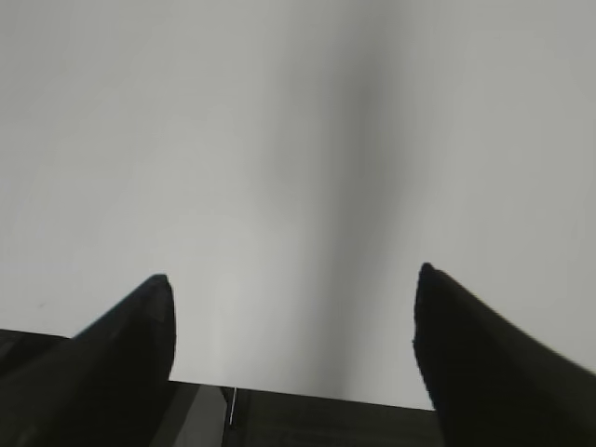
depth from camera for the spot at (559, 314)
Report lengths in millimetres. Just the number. 380
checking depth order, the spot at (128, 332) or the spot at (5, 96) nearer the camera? spot at (128, 332)
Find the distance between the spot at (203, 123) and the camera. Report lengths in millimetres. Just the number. 372
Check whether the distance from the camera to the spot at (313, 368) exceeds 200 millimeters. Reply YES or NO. YES
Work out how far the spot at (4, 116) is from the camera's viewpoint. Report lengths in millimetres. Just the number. 366
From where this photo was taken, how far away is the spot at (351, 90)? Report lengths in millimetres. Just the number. 377
